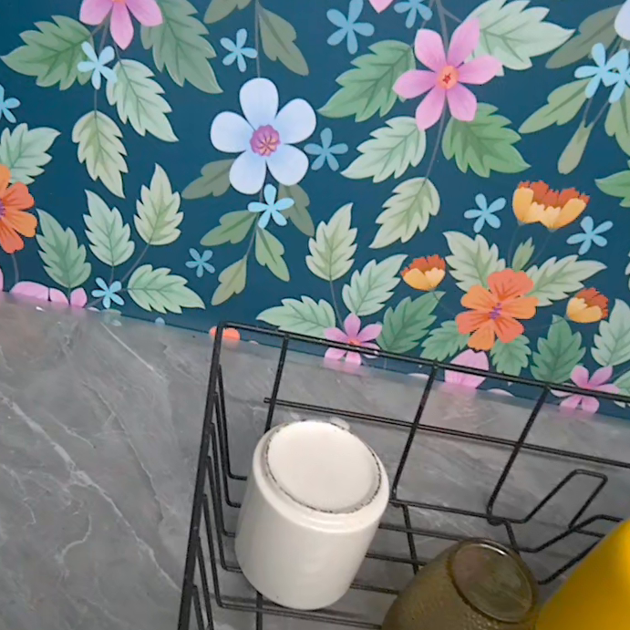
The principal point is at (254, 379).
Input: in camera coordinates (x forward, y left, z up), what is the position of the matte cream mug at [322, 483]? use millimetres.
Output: [352, -53, -50]
